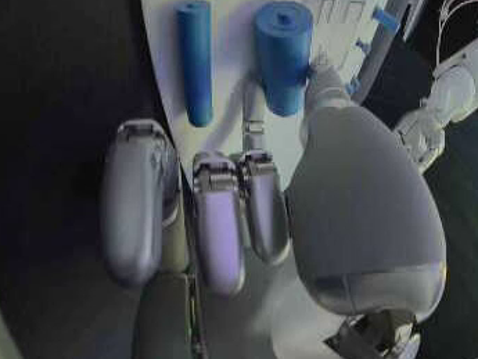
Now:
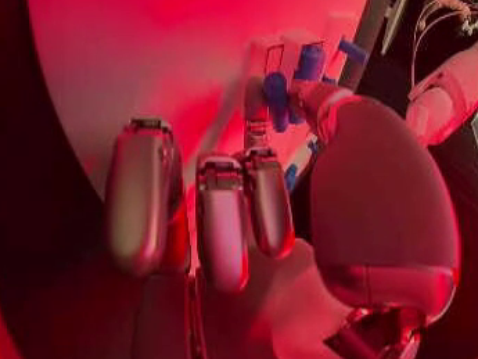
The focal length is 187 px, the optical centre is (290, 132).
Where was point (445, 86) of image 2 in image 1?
[468, 67]
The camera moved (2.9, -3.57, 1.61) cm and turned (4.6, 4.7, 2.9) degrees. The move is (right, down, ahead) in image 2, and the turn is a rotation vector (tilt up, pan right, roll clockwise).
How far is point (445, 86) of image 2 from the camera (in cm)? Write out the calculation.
Same point in image 1: (468, 67)
Lens distortion: too large to triangulate
Depth: about 31.0 cm
